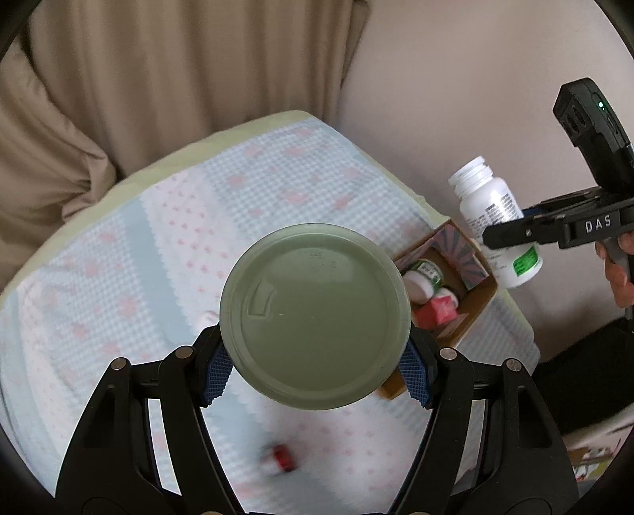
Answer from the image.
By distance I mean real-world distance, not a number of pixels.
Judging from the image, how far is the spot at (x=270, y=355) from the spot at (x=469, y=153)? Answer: The actual distance between the spot at (x=270, y=355) and the spot at (x=469, y=153) is close to 27.9 in.
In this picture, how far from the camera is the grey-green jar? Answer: The estimated depth of the grey-green jar from the camera is 3.3 in.
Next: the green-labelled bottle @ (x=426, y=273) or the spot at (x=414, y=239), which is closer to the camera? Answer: Of the green-labelled bottle @ (x=426, y=273) and the spot at (x=414, y=239), the one in front from the camera's view is the green-labelled bottle @ (x=426, y=273).
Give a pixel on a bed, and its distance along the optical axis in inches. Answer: (x=159, y=238), 17.6 in
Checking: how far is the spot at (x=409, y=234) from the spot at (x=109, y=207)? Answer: The vector from the spot at (x=409, y=234) to the spot at (x=109, y=207) has a length of 30.1 in.
